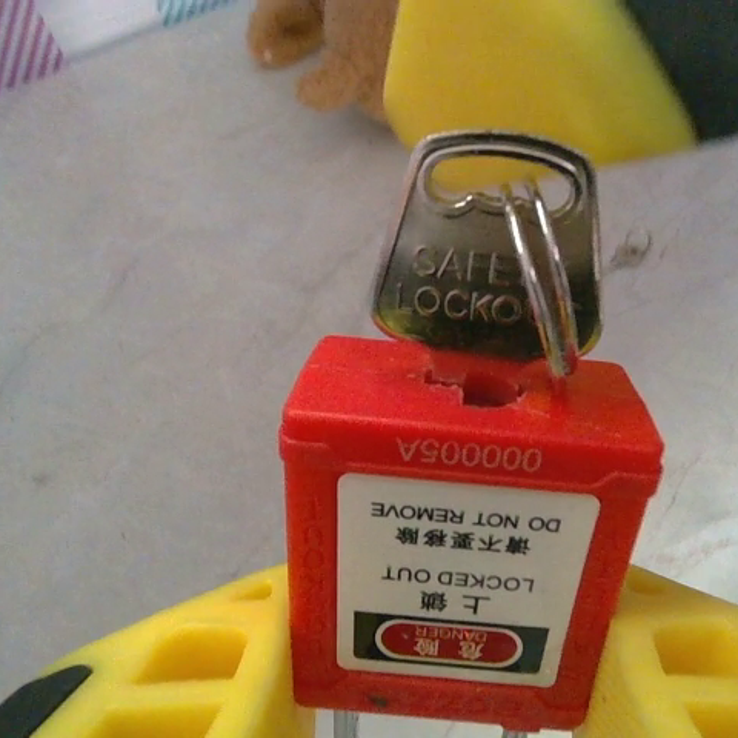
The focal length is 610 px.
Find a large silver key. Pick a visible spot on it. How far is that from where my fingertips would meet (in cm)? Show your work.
Where the fingertips would meet: at (443, 599), depth ≈ 9.3 cm
Large silver key: at (486, 272), depth ≈ 6.2 cm
Forward = object depth - fingertip depth = 6.2 - 9.3 = -3.1 cm
Right of the fingertips ≈ 0.4 cm
Down from the fingertips ≈ -4.5 cm
Total distance = √(forward² + right² + down²) = √((-3.1)² + 0.4² + (-4.5)²) = 5.5 cm
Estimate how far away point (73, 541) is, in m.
0.25
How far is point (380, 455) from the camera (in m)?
0.06
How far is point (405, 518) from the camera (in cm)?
6.2
